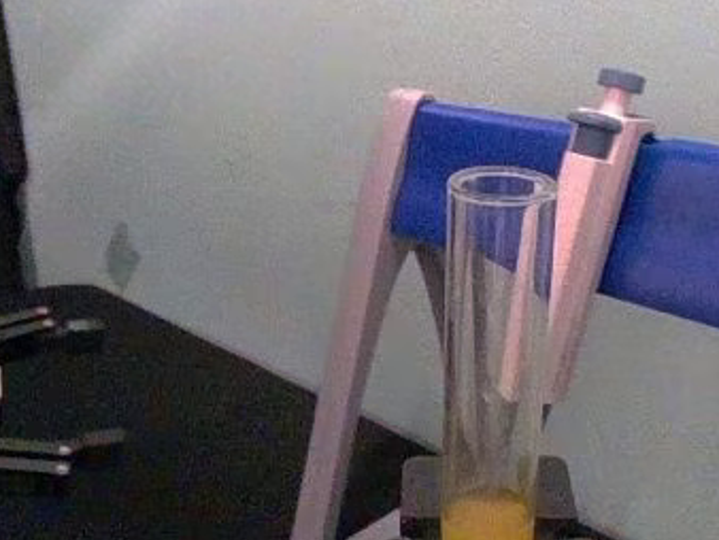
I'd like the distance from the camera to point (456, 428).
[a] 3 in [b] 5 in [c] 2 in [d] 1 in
[b] 5 in
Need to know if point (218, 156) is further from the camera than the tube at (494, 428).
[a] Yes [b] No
[a] Yes
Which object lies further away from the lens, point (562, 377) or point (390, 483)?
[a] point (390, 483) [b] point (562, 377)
[a] point (390, 483)
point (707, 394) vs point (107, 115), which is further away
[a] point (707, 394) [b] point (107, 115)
[b] point (107, 115)
